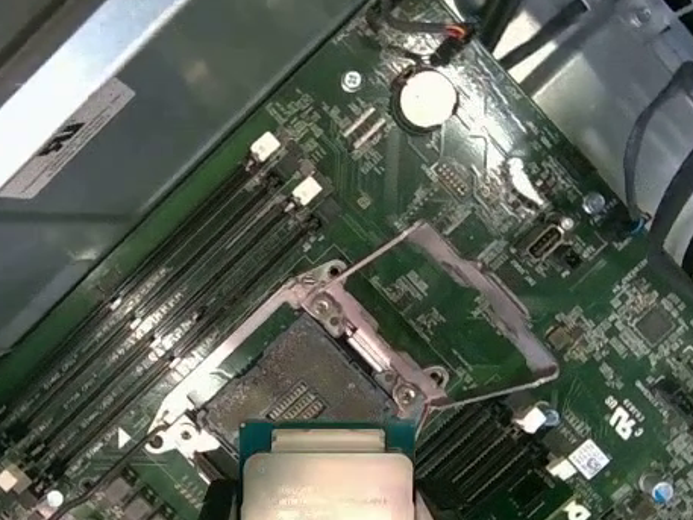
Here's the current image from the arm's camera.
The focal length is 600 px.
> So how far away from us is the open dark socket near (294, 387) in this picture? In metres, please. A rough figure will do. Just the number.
0.23
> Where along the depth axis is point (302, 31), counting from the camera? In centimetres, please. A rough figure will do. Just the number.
19
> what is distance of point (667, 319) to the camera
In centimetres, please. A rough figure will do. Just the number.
24
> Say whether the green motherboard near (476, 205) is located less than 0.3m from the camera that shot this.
yep
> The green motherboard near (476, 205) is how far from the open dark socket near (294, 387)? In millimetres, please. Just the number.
97
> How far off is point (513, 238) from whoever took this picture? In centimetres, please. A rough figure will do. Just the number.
23
